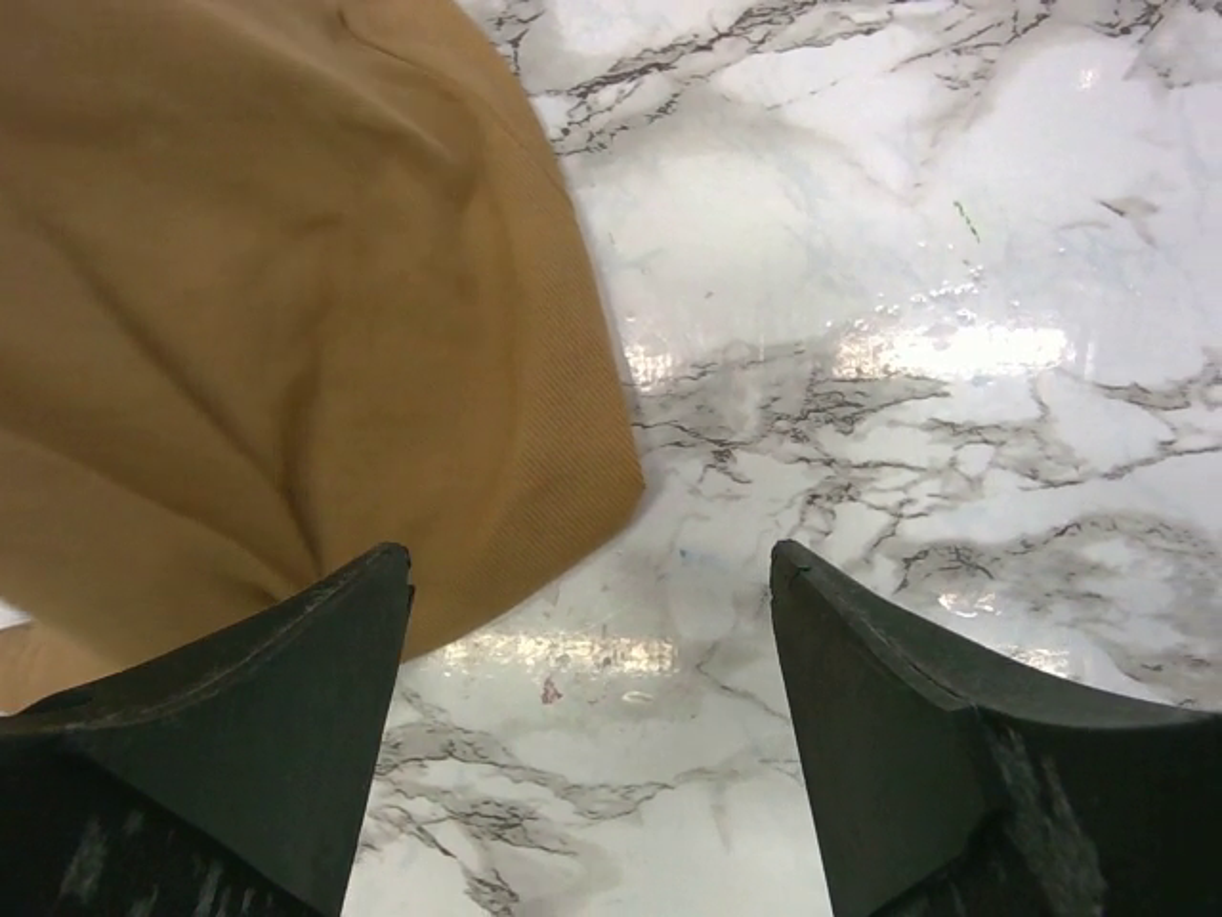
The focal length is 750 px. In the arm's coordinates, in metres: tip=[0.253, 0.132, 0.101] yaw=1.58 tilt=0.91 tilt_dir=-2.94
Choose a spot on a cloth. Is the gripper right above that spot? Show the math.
Cloth: pixel (302, 333)
Spot straight below the gripper: (667, 529)
Gap right in the image ~ -0.118 m
Gap up in the image ~ 0.065 m
Image right, in the arm's axes = (cos(yaw), sin(yaw)) = (cos(1.58), sin(1.58)) = (-0.009, 1.000)
Image up, in the arm's axes = (-sin(yaw), cos(yaw)) = (-1.000, -0.009)
Move = gap right * image right + gap up * image up = -0.118 * (-0.009, 1.000) + 0.065 * (-1.000, -0.009) = (-0.064, -0.119) m
Target = tip + move = (0.253, 0.132) + (-0.064, -0.119) = (0.189, 0.013) m
Distance to move = sqrt((-0.064)**2 + (-0.119)**2) = 0.135 m
Lined up (within 0.02 m)? 0.135 >= 0.02, so no
